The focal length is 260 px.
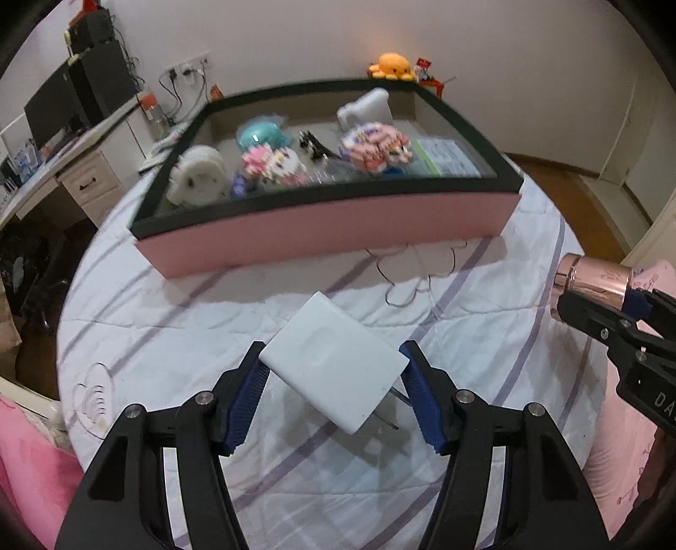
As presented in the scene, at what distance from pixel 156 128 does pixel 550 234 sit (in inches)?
57.94

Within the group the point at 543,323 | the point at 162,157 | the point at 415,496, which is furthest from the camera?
the point at 162,157

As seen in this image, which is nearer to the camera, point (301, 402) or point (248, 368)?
point (248, 368)

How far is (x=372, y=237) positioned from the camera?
0.572ft

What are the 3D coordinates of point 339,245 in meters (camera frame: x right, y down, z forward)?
(0.005, -0.023, 0.177)

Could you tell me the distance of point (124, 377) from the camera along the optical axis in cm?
13.4

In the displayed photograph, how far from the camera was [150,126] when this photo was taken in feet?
2.891

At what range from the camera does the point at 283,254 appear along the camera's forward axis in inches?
7.00

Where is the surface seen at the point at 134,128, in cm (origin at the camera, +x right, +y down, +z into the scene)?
(-88.7, -67.2, 76.8)

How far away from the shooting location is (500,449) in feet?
0.337

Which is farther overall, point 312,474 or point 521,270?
point 521,270

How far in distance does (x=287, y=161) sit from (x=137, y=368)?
0.645 feet

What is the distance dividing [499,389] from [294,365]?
4.77 inches

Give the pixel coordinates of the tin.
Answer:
(592, 281)

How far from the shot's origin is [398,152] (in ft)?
0.601

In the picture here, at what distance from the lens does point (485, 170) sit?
176 mm

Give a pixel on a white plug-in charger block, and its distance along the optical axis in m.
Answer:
(338, 368), 0.099 m

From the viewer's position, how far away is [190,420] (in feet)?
0.207

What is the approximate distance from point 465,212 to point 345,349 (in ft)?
0.424
